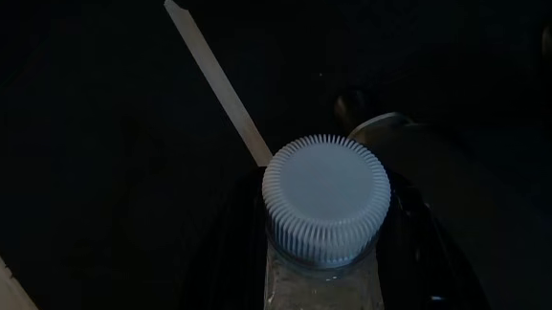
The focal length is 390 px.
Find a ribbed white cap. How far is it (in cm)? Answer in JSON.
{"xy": [326, 189], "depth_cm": 8.1}
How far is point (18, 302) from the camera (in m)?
0.686
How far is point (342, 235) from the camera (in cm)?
7.6
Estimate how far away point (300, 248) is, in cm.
7.7
